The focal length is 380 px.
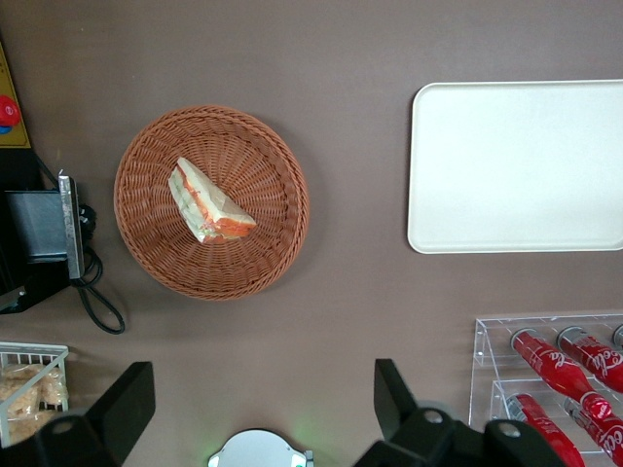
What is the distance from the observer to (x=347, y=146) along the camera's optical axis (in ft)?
1.943

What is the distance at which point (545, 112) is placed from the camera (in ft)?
1.888

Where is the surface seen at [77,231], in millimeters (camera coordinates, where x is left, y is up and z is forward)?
(348, 11, 551)

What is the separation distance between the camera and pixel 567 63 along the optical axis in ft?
1.836

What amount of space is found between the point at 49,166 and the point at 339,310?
53.2cm

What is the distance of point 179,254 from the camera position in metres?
0.619

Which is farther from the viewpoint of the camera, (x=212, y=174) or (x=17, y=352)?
(x=17, y=352)

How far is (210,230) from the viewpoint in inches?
19.57

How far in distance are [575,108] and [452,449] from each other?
649mm

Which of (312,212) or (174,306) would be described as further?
(174,306)

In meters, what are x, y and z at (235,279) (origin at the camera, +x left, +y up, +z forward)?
(0.129, -0.067, 0.616)

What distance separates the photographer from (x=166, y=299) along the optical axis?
2.158 feet

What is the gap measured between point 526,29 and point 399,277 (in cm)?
41.9

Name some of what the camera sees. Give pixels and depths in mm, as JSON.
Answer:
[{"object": "basket", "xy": [211, 202], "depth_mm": 502}]

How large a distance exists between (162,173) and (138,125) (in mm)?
83

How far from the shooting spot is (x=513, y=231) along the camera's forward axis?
62.2 cm

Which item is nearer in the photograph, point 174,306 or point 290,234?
point 290,234

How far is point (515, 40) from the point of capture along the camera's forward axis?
0.553 m
